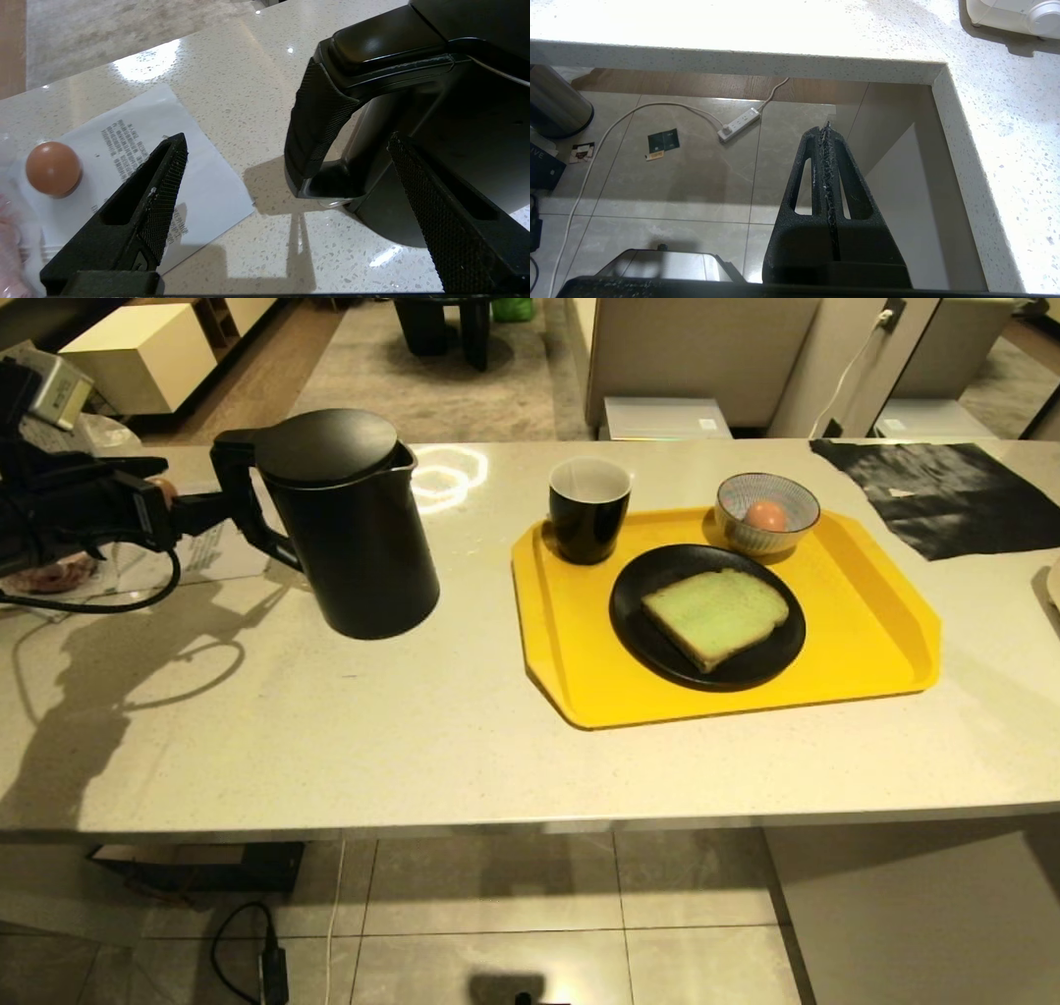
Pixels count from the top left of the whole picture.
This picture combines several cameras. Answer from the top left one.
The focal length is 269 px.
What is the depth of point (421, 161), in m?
0.097
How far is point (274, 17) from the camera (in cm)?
40.6
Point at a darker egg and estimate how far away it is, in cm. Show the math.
Location: (53, 168)
Edges: (43, 193), (64, 144)
Span in pixels = √((64 − 43)² + (193 − 144)²) = 53 px
Real span ≈ 5.1 cm
Depth = focal length × real span / span in pixels = 269 × 5.1 / 53 = 25.9 cm
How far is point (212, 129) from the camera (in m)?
0.303
